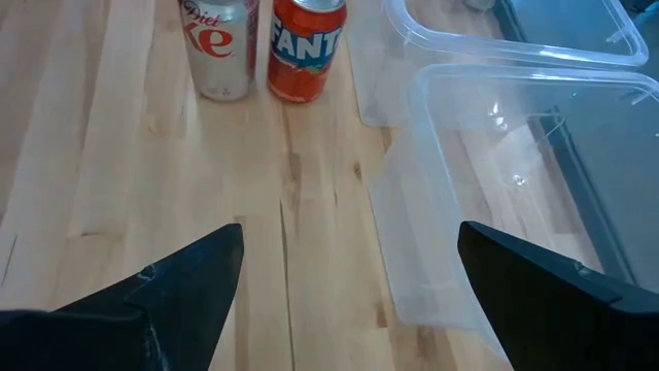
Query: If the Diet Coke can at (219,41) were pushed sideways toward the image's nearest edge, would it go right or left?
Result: Left.
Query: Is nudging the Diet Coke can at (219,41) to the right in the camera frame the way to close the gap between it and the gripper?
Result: Yes.
